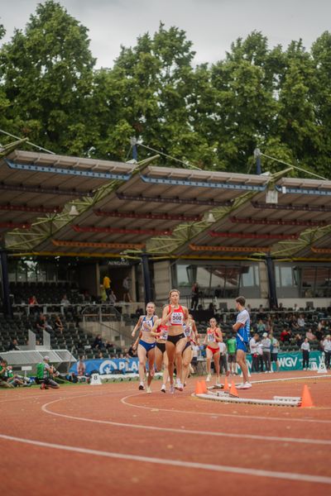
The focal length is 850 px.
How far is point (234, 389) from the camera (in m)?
17.188
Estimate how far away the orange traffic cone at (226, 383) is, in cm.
2005.5
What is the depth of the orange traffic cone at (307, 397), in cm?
1386.7
